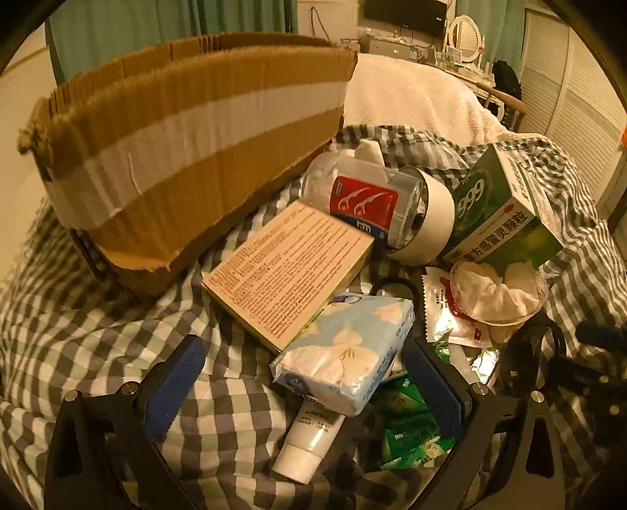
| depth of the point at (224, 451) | 3.5 in |
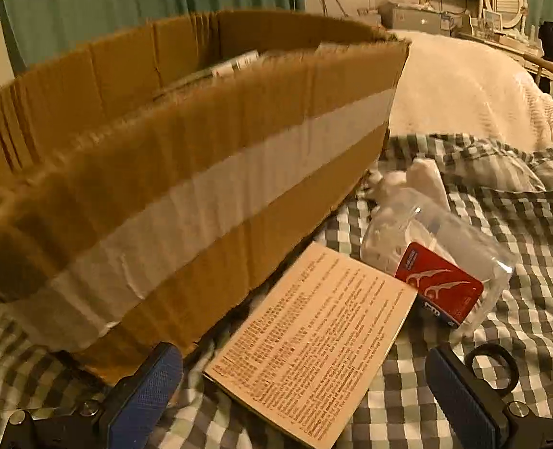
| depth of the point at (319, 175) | 6.0 in |
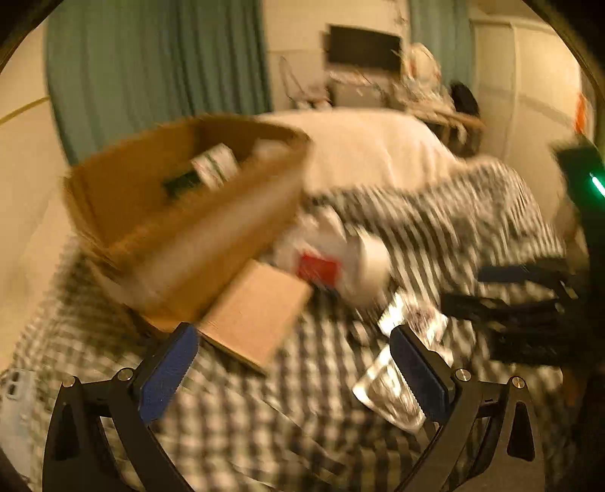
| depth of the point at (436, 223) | 10.2 in |
